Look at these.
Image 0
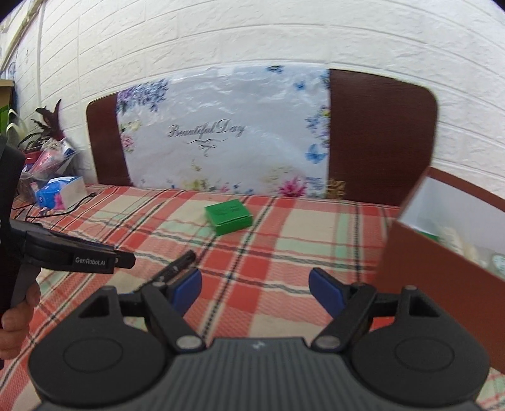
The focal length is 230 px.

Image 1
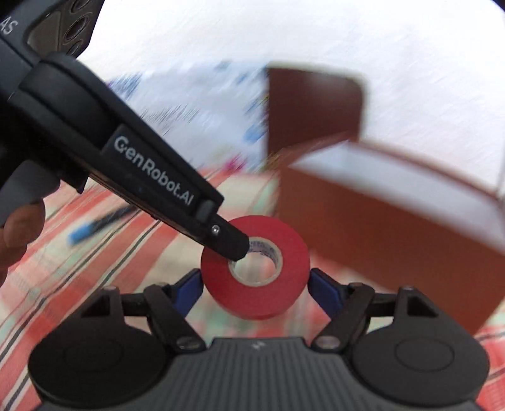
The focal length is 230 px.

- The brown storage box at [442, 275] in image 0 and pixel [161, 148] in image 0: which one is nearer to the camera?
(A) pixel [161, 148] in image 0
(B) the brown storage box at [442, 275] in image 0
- B
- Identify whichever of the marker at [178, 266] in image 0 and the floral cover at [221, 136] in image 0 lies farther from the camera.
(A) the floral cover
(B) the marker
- A
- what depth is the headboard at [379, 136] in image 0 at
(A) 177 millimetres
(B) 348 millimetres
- B
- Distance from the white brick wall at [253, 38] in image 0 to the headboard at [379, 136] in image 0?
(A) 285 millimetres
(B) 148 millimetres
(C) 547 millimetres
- A
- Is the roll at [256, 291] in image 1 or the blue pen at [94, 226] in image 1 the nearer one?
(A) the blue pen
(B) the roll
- B
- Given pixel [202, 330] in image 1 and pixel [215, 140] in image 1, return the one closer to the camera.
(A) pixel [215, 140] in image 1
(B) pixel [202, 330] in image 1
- B
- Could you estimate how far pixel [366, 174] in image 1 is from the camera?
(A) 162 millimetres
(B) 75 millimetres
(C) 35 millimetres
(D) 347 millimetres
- D
